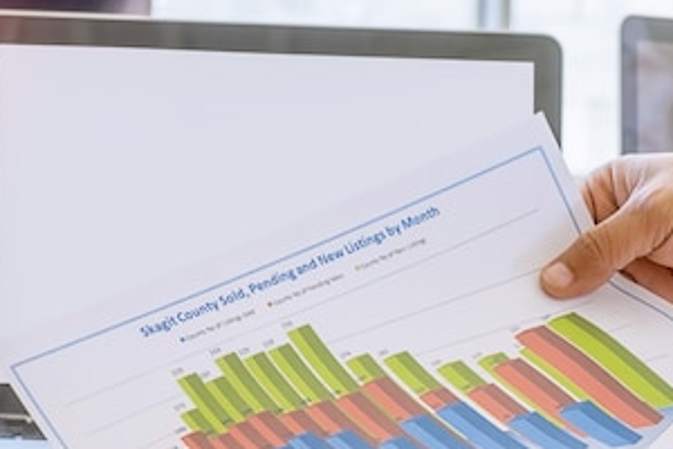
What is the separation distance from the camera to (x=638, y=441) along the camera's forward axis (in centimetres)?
71

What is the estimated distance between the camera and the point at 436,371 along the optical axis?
0.72m

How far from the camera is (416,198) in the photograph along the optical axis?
0.76 metres

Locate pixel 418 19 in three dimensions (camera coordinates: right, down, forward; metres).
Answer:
(0.15, -0.39, 2.92)

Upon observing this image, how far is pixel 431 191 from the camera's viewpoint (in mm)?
759

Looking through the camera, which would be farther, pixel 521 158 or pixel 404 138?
pixel 404 138

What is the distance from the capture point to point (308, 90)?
982 mm

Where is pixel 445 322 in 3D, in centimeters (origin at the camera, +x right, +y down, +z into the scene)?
(5, 5, 74)

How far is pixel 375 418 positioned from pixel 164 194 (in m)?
0.29

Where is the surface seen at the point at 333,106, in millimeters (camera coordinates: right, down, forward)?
(-2, -75, 982)

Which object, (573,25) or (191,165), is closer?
(191,165)

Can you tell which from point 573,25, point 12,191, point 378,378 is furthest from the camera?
point 573,25

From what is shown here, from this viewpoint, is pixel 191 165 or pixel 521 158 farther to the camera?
pixel 191 165

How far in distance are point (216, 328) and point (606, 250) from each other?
0.19 metres

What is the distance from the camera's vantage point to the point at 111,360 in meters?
0.71

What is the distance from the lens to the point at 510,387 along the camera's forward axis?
2.37ft

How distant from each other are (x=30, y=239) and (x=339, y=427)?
0.30 metres

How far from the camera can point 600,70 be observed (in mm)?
2997

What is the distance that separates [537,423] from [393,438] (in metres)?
0.07

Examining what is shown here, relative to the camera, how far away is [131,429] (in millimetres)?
696

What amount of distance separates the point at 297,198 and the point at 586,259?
264mm

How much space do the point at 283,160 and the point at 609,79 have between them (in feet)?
6.95

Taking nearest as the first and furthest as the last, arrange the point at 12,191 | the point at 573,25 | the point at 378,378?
the point at 378,378
the point at 12,191
the point at 573,25
